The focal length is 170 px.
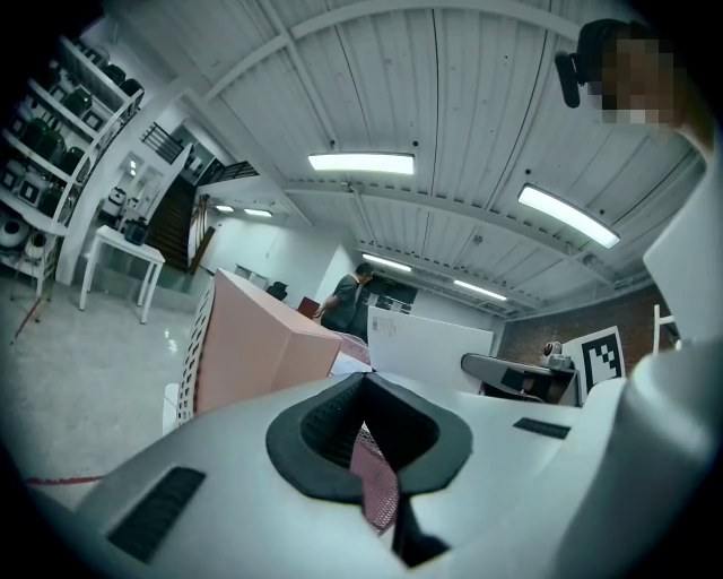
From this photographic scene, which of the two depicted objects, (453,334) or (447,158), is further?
(447,158)

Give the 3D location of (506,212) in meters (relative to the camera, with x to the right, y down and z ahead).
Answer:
(1.809, -0.973, 1.664)

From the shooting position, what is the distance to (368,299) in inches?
202.78

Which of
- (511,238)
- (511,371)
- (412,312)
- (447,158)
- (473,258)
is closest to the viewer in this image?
(511,371)

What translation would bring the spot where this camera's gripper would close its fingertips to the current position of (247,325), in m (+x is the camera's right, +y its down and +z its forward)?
(-0.103, -0.024, 0.014)

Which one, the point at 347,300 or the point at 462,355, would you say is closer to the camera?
the point at 462,355

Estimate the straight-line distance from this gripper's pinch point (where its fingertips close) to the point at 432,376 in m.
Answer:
0.13

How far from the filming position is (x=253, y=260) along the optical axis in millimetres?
4013

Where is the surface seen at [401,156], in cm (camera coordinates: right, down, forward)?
(34.0, -116.9, 126.2)

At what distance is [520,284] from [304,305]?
456.8cm

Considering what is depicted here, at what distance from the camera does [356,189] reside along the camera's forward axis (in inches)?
83.61

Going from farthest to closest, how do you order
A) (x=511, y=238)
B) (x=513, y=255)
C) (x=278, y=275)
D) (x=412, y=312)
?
(x=412, y=312) → (x=278, y=275) → (x=513, y=255) → (x=511, y=238)

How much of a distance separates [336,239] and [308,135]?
217.2cm

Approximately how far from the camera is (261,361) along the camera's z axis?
0.10m

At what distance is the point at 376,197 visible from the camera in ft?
7.39

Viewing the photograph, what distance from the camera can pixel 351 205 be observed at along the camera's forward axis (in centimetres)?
295.3

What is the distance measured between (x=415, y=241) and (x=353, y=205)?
142.8 centimetres

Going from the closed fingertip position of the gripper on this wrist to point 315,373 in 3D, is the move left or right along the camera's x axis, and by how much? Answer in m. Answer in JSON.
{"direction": "left", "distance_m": 0.046}

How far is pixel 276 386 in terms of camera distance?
0.10 metres

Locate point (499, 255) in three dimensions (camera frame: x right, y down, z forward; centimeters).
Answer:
(236.7, -59.2, 245.9)

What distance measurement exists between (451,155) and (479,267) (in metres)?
2.50

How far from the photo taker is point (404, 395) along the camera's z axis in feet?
0.26

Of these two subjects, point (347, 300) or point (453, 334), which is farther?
point (347, 300)

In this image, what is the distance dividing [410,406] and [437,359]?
14.3 cm

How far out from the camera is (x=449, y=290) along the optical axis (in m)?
4.42

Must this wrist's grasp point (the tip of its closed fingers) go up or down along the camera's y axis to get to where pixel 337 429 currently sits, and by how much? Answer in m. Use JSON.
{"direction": "down", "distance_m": 0.024}

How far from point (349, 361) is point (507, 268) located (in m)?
3.68
